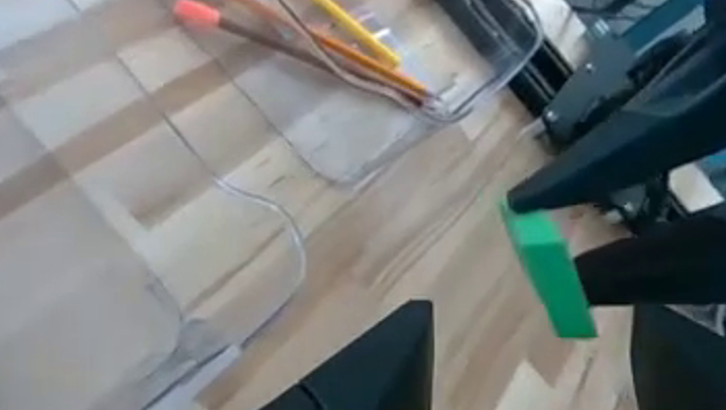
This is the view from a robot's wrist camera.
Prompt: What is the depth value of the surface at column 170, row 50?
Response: 0.418m

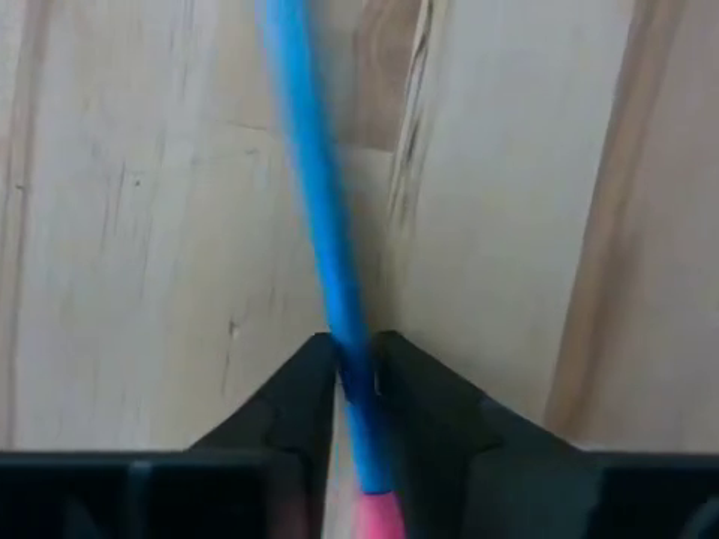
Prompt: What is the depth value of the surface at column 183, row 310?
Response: 0.091m

